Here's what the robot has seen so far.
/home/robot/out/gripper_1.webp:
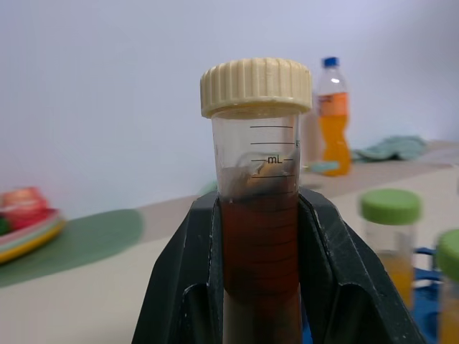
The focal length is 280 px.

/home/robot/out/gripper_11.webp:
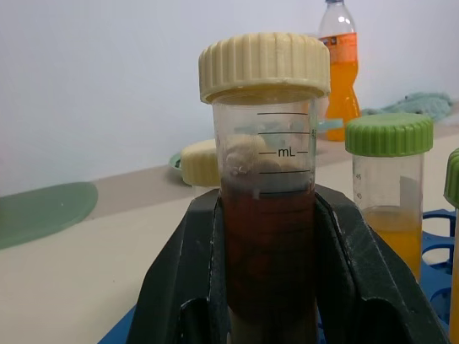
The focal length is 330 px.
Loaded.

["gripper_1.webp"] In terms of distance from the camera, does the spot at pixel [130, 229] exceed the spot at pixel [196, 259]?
Yep
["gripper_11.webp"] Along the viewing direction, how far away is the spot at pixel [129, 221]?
38.5 cm
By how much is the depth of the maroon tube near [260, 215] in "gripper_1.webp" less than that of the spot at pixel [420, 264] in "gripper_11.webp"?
7.3 cm
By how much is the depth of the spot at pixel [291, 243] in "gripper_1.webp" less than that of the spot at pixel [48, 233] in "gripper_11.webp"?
30.0 cm
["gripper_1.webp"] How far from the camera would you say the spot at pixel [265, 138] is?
7.7 cm
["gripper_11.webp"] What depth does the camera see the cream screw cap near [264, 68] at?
6.8 cm
